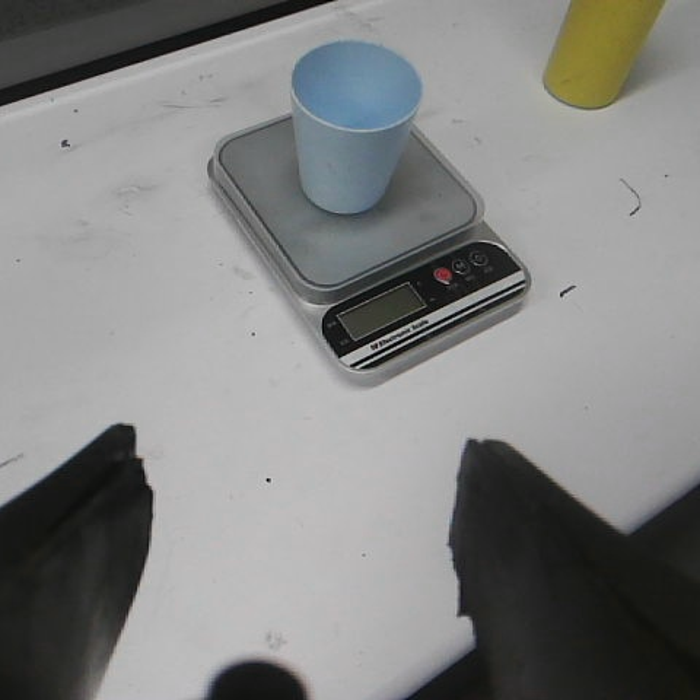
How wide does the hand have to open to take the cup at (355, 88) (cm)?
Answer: 6.5
